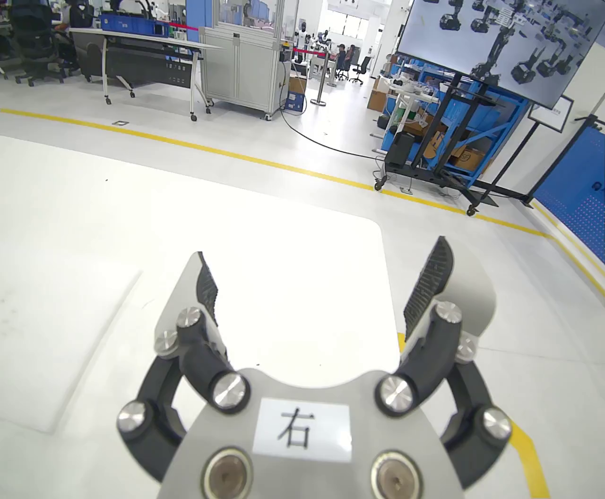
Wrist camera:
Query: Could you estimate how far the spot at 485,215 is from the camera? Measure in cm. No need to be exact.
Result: 209 centimetres.
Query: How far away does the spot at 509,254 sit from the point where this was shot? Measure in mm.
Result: Estimated at 1691 millimetres.
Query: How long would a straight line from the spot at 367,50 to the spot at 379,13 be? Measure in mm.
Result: Best guess: 707 millimetres.
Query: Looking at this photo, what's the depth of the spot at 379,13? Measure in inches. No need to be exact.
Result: About 182 inches.
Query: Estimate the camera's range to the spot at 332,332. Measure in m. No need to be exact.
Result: The depth is 0.31 metres.
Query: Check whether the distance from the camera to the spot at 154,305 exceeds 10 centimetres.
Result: Yes
